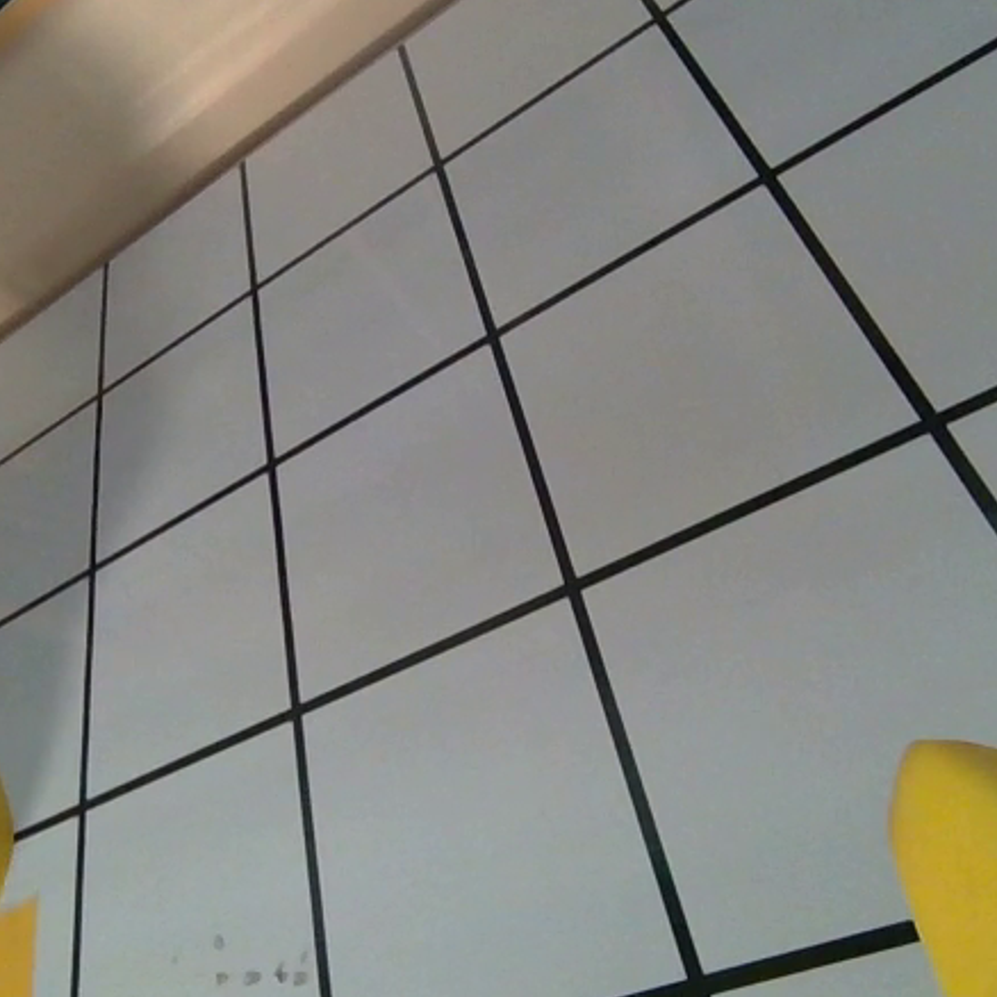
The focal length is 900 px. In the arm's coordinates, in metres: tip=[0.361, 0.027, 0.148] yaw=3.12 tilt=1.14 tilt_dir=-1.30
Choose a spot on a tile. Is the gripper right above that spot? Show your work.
Tile: pixel (472, 804)
Where the gripper would land: (788, 932)
Offset right in the image ≈ -0.075 m
Offset up in the image ≈ 0.036 m
Image right, in the arm's axes = (cos(yaw), sin(yaw)) = (cos(3.12), sin(3.12)) = (-1.000, 0.022)
Image up, in the arm's axes = (-sin(yaw), cos(yaw)) = (-0.022, -1.000)
Move = offset right * image right + offset up * image up = -0.075 * (-1.000, 0.022) + 0.036 * (-0.022, -1.000) = (0.074, -0.038) m
Target = tip + move = (0.361, 0.027) + (0.074, -0.038) = (0.435, -0.011) m
Distance to move = sqrt(0.074^2 + (-0.038)^2) = 0.083 m
Lined up (within 0.02 m)? 0.083 >= 0.02, so no
